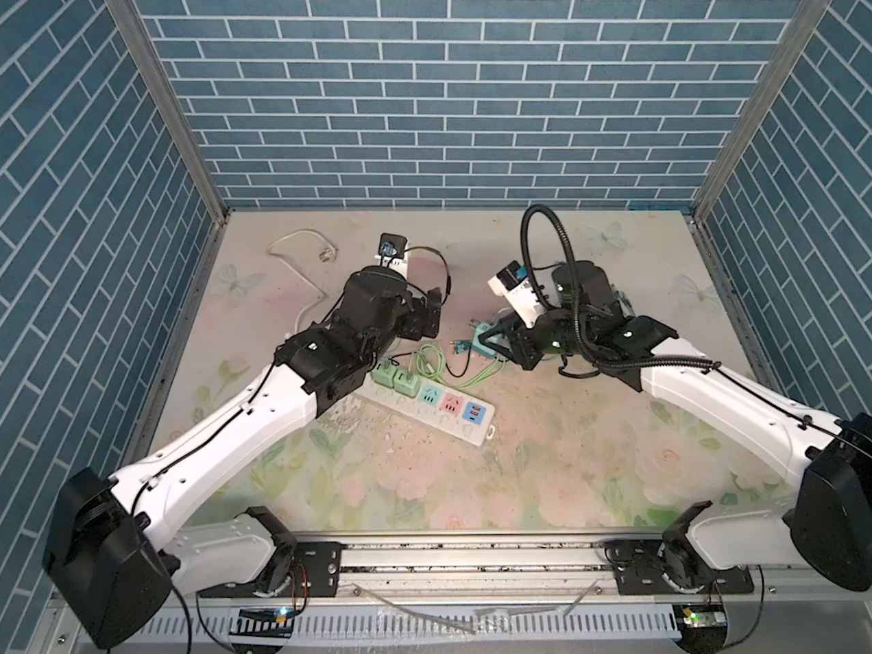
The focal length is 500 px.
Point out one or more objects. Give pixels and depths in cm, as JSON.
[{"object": "white power strip cord", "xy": [331, 250], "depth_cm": 113.7}]
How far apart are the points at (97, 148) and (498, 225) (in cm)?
81.2
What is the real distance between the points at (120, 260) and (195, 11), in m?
0.46
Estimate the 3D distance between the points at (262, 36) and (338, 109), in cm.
19.6
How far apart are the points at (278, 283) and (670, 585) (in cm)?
88.2
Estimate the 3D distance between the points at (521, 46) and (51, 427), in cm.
98.6
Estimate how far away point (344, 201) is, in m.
1.28
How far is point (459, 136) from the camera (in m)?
1.11
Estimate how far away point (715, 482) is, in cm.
83.9
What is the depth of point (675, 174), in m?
1.21
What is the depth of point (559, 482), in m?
0.84
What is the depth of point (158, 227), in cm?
101.8
